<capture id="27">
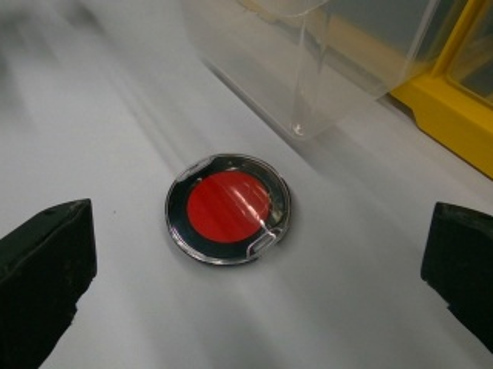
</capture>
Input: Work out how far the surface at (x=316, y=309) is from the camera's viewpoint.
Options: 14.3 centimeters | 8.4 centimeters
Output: 14.3 centimeters
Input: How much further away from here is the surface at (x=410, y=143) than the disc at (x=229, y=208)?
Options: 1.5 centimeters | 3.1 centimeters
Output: 3.1 centimeters
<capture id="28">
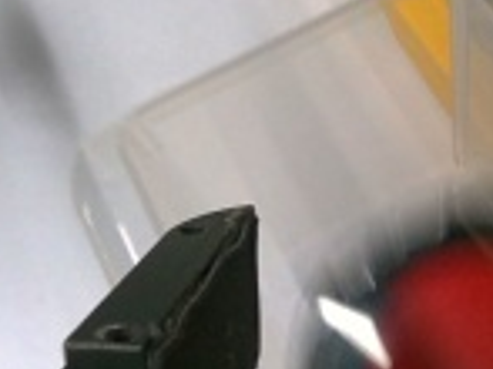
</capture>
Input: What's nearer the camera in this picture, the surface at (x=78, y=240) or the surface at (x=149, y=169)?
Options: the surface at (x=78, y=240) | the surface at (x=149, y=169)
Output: the surface at (x=149, y=169)
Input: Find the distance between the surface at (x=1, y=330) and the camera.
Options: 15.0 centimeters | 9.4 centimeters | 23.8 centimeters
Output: 23.8 centimeters
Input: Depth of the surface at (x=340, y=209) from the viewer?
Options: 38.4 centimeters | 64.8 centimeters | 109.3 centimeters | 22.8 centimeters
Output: 22.8 centimeters
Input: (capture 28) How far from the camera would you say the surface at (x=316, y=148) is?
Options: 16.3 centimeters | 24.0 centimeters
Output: 24.0 centimeters
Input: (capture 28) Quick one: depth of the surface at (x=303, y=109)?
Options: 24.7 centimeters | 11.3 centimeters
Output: 24.7 centimeters
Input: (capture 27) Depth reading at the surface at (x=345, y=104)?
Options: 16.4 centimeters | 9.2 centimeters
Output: 16.4 centimeters
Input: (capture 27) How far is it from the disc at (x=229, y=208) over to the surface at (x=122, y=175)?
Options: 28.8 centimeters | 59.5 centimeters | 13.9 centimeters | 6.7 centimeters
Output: 6.7 centimeters
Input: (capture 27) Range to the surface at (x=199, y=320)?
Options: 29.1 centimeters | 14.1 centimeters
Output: 14.1 centimeters
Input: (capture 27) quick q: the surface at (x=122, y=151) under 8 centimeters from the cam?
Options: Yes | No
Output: No
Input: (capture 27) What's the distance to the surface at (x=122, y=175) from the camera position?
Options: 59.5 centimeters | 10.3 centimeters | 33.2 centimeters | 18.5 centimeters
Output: 18.5 centimeters
